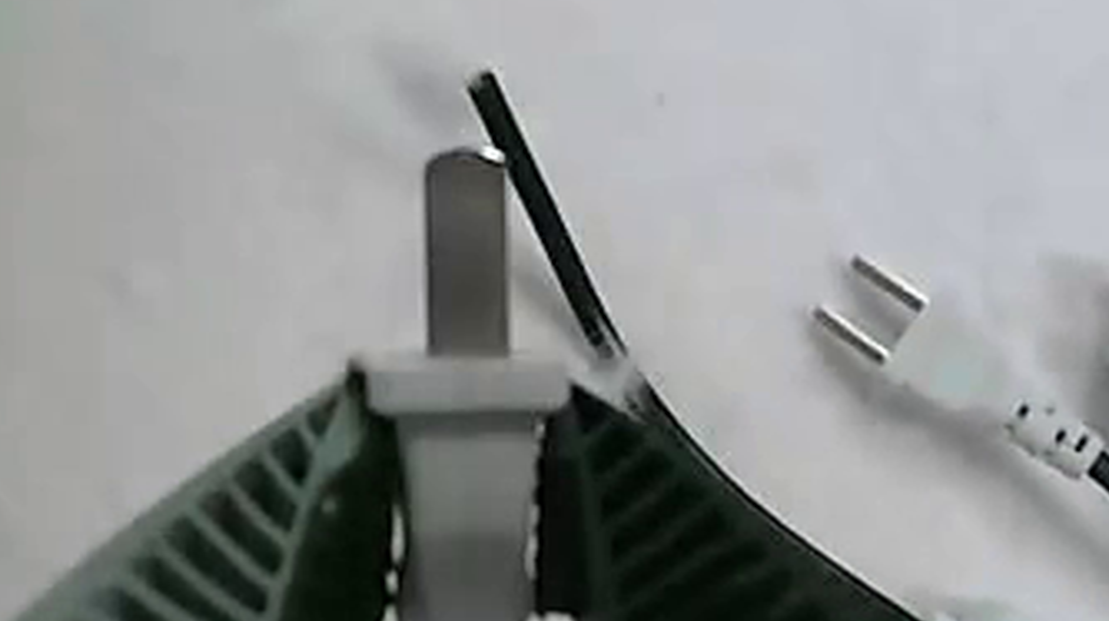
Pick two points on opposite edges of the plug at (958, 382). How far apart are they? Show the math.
Actual span ~ 1.6 cm
Edges: (943, 409), (984, 337)
Span in the image = sqrt((984 - 943)**2 + (409 - 337)**2) = 83 px
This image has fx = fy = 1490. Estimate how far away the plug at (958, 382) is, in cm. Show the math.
Distance from the camera = focal length * actual span / span in the image = 1490 * 1.6 / 83 = 28.7 cm
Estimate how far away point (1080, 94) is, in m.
0.303
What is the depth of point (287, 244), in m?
0.279
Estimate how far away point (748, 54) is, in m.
0.298
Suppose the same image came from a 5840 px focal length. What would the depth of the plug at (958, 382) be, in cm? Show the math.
Distance from the camera = focal length * actual span / span in the image = 5840 * 1.6 / 83 = 112.6 cm
